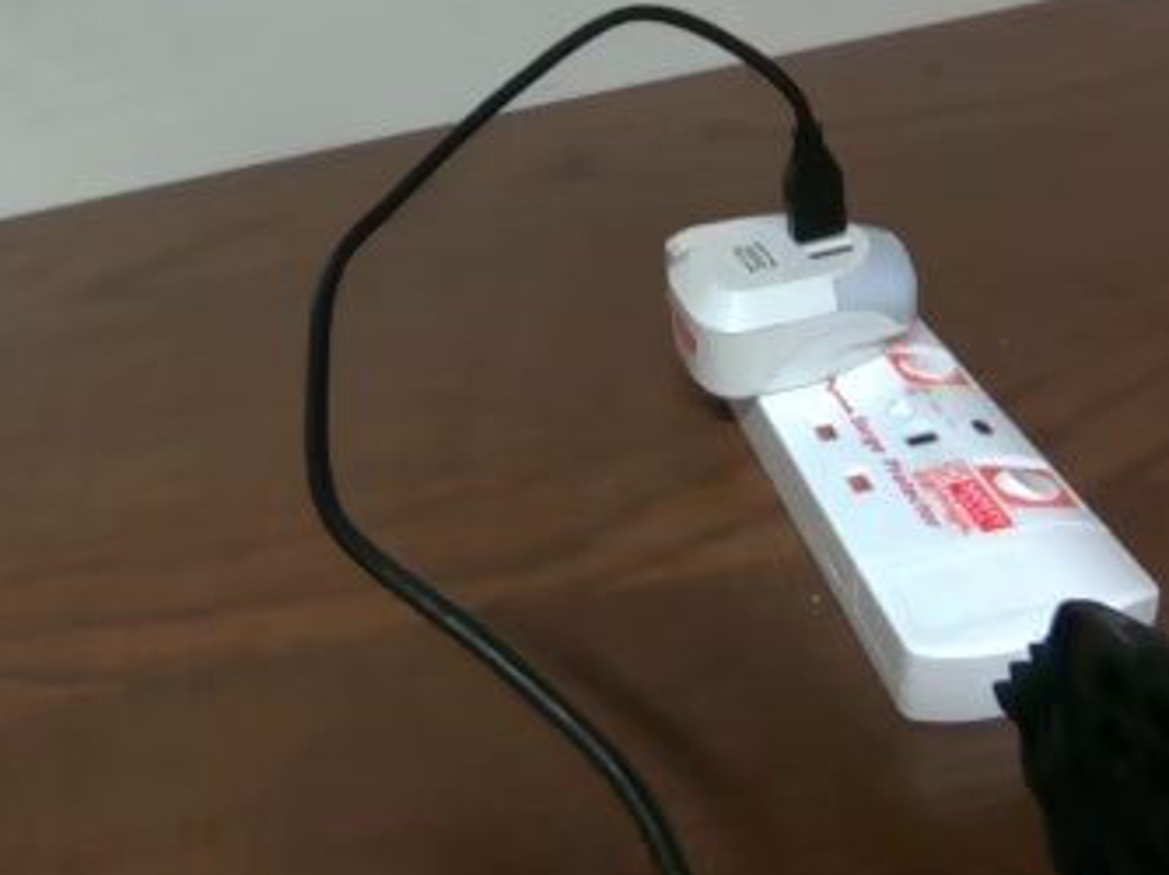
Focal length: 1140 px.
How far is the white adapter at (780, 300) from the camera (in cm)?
33.0
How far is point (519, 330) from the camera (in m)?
0.434
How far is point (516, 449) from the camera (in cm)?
37.7
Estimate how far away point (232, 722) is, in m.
0.303
